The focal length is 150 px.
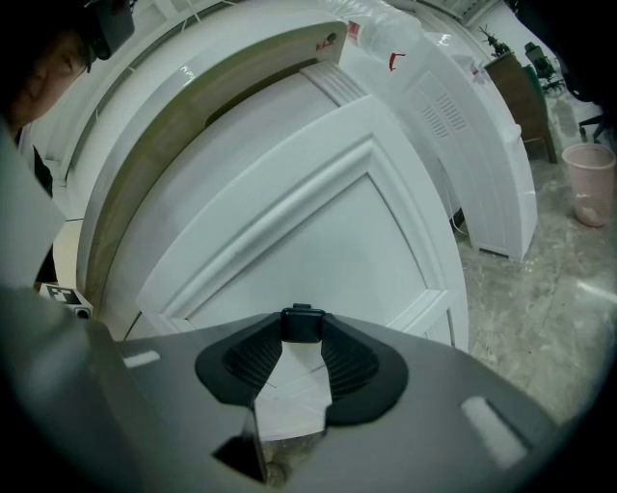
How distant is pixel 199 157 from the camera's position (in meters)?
0.127

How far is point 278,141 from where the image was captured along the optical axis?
0.131 metres

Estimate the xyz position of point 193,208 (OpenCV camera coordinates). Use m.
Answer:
(-0.122, -0.039, 0.136)

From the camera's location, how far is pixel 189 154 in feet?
0.412

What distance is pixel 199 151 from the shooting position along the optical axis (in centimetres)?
12.6

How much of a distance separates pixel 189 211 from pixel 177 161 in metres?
0.065

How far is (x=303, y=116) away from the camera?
128mm

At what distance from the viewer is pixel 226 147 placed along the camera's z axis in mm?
128

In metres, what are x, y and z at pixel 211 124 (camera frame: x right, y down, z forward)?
(-0.105, -0.136, 0.121)

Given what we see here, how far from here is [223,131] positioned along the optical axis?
12.5 centimetres

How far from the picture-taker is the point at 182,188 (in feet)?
0.430

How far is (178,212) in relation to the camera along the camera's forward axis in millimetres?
135

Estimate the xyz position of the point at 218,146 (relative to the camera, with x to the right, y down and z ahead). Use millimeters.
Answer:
(-93, -106, 127)
